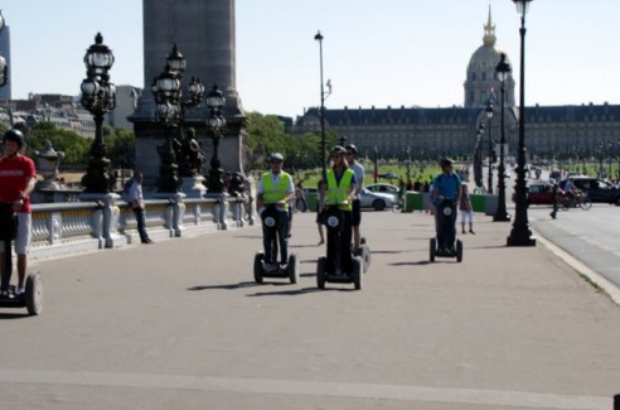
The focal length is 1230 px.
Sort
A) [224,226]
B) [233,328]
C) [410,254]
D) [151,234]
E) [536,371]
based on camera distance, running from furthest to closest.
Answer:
[224,226]
[151,234]
[410,254]
[233,328]
[536,371]

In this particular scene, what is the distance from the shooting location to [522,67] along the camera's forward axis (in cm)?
3336

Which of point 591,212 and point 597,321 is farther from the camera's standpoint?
point 591,212

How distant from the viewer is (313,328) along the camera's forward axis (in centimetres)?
1227

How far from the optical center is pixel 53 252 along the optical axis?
22.9m

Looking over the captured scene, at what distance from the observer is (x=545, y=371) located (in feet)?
32.4

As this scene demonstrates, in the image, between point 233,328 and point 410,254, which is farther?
point 410,254

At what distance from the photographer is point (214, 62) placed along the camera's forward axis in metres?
54.5

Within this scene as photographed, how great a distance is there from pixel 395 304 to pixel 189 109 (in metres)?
40.3

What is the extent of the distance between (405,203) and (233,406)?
198ft

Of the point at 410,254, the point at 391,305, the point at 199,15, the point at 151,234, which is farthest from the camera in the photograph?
the point at 199,15

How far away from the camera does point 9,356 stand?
32.9 feet

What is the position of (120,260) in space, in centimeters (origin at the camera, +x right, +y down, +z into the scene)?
(-345, 101, 2233)

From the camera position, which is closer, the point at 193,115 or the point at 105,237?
the point at 105,237

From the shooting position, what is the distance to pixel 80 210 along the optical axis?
25.1m

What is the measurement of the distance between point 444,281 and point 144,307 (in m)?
5.76

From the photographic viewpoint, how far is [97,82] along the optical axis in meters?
27.7

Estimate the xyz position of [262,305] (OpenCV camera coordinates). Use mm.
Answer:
(-551, 1175, 14349)

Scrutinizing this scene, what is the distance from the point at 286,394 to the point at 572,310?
6673mm

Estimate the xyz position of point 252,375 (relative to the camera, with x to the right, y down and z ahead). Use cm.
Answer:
(-44, 130, 938)

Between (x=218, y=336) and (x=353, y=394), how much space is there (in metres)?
3.10

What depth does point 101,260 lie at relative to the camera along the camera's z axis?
2224 cm

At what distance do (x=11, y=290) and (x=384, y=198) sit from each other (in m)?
59.4
